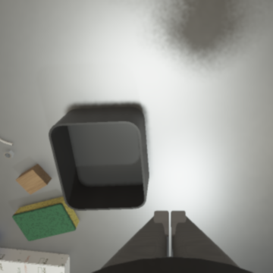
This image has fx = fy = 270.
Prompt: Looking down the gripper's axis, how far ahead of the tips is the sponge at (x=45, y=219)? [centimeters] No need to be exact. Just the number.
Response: 28

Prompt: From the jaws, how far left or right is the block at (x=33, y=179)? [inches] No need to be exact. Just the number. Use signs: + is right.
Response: -9

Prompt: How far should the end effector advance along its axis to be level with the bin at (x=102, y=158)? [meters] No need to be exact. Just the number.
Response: 0.30

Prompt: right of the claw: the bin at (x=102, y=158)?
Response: No.

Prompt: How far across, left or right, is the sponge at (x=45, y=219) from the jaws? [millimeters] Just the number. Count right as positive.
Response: -217

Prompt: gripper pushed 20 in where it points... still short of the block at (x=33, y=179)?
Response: No.

